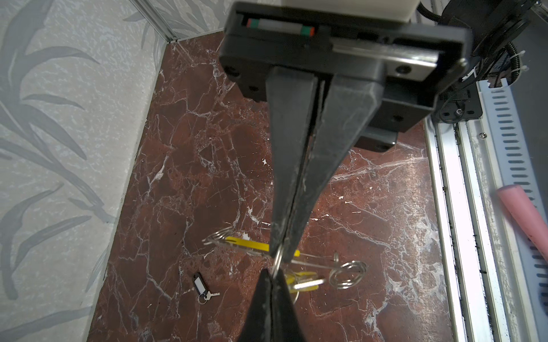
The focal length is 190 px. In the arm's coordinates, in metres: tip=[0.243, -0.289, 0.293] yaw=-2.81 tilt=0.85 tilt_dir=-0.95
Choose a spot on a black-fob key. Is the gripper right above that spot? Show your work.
Black-fob key: at (201, 286)
Spot straight below the gripper: (319, 252)
Gap right in the picture: about -0.241 m
Gap up in the picture: about -0.063 m
Picture right, in the arm's axes = (cos(yaw), sin(yaw)) = (cos(-2.81), sin(-2.81)) = (-0.946, -0.326)
Picture up, in the arm's axes = (-sin(yaw), cos(yaw)) = (0.326, -0.946)
Move = gap right * picture right + gap up * picture up = -0.241 * (-0.946, -0.326) + (-0.063) * (0.326, -0.946) = (0.207, 0.138) m
Goal = tip + move = (0.243, -0.289) + (0.207, 0.138) = (0.450, -0.151) m
Distance to move = sqrt(0.207^2 + 0.138^2) = 0.249 m
Lined up (within 0.02 m)? 0.249 >= 0.02, so no
